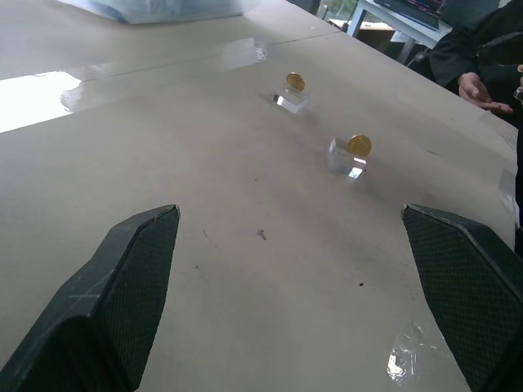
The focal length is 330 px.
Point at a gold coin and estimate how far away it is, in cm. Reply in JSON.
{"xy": [358, 146], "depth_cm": 28.5}
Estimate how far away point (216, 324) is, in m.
0.155
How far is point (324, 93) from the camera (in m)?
0.397
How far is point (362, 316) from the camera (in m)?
0.187
